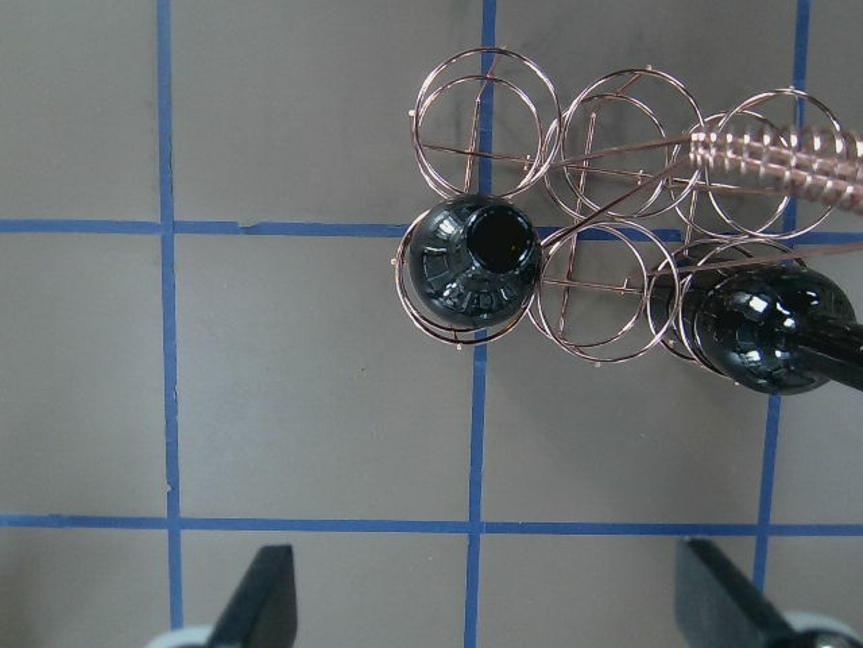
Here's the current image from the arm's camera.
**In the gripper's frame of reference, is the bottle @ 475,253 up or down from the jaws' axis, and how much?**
up 7.8 centimetres

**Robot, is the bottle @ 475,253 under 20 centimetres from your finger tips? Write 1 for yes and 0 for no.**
1

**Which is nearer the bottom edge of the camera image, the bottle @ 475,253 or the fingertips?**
the fingertips

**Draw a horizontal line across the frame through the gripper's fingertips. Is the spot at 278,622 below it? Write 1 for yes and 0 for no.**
1

